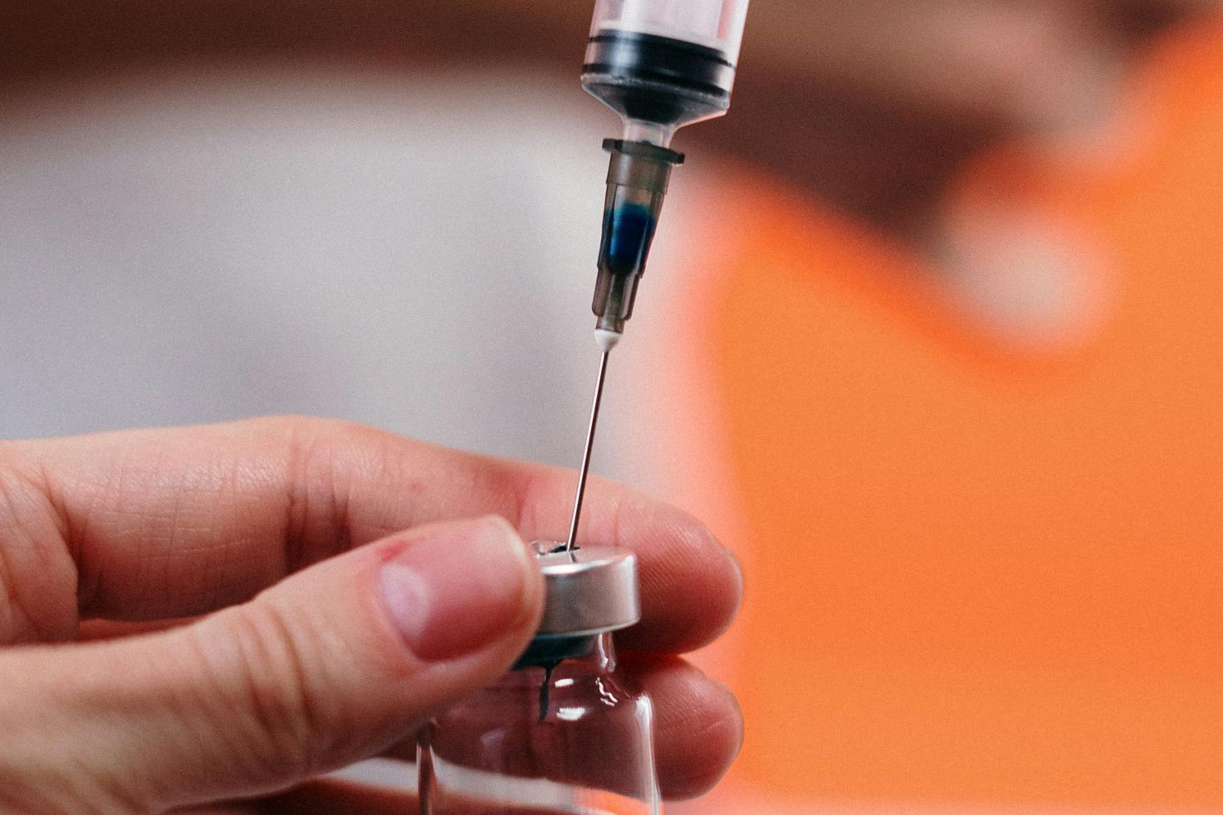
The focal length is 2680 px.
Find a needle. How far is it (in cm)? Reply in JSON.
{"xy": [586, 456], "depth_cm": 24.2}
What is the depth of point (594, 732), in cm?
25.1
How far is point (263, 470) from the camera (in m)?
0.27
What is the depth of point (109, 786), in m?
0.21
